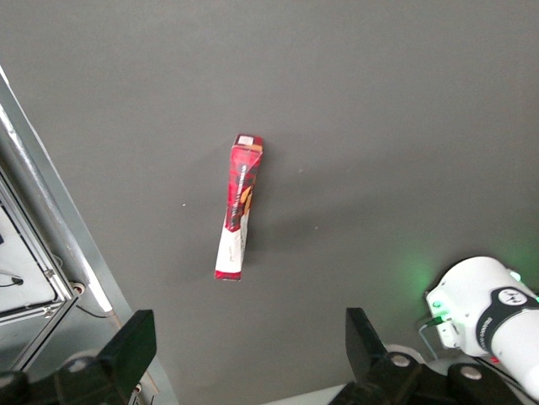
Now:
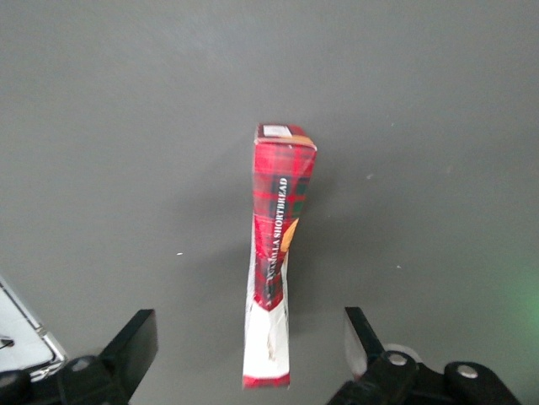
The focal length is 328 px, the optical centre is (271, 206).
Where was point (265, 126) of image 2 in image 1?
[241, 136]
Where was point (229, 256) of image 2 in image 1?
[213, 210]
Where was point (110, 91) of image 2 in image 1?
[155, 106]
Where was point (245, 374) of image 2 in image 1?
[216, 270]
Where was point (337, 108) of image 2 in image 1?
[284, 129]
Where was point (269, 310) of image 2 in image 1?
[232, 232]
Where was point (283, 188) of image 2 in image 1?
[243, 171]
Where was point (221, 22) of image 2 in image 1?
[222, 75]
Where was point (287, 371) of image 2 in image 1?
[239, 270]
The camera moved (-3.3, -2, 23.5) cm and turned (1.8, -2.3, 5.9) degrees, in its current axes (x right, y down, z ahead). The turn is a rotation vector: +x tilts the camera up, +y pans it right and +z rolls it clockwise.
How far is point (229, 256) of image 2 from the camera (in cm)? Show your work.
Same point in image 1: (213, 210)
Lens distortion: small
With the camera's turn undone = (213, 210) rotated by (-1.8, 2.3, -5.9) degrees = (228, 225)
Parallax in y = 225 - 256 = -31 px
Pixels from centre = 225 - 206 = 19 px
Depth = (focal length * move down - pixels from centre * move ahead) / parallax = (328 * (-2) - 19 * 23.5) / (-31) = (-656 - 446.5) / (-31) = -1102.5 / (-31) = 35.6 cm
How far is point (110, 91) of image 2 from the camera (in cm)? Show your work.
Same point in image 1: (155, 106)
Lens distortion: small
With the camera's turn undone = (155, 106) rotated by (-1.8, 2.3, -5.9) degrees = (162, 130)
Parallax in x = 162 - 110 = 52 px
Pixels from centre = 162 - 271 = -109 px
Depth = (focal length * move right - pixels from centre * move ahead) / parallax = (328 * (-3.3) - (-109) * 23.5) / 52 = (-1082.4 - (-2561.5)) / 52 = 1479.1 / 52 = 28.4 cm
